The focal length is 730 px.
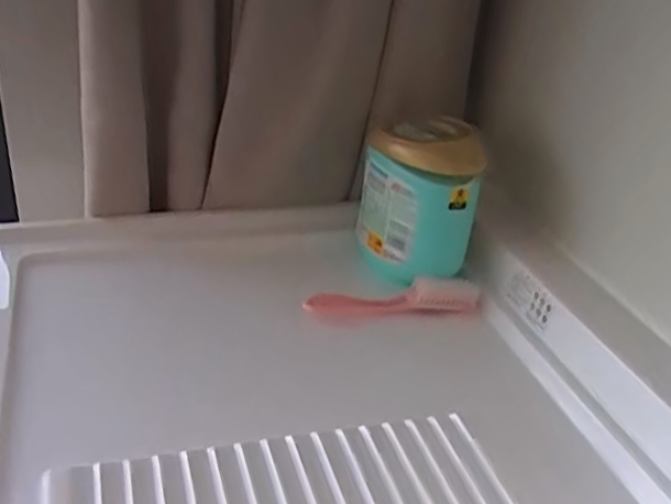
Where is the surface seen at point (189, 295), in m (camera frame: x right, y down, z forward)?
(-0.173, 0.051, 0.870)

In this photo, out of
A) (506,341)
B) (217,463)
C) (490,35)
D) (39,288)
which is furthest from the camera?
(490,35)

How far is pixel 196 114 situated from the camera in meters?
0.88

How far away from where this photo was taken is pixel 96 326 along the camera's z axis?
94.7cm

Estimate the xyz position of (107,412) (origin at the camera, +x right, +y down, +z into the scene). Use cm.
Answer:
(-31.5, 22.1, 101.4)

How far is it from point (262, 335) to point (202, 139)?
25.3cm

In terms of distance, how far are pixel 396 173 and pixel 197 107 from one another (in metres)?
0.26

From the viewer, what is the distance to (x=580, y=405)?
790 mm

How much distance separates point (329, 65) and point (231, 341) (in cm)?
34.7

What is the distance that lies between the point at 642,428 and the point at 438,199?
1.065 ft

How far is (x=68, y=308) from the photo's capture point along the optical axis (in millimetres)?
897

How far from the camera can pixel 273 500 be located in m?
0.63

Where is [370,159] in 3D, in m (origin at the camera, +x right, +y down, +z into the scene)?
(0.040, -0.106, 0.835)

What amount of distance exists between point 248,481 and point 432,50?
577 mm

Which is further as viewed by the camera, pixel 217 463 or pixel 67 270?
pixel 67 270

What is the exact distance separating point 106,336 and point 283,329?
0.26 meters

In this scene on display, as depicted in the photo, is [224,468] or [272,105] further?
[272,105]

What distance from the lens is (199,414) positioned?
92.3cm

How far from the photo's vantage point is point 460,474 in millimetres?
668

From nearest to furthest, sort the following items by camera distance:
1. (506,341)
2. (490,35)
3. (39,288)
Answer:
(506,341) → (39,288) → (490,35)

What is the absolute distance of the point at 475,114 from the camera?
1039 mm

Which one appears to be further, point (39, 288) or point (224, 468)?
point (39, 288)

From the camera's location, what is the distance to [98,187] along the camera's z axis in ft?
3.63
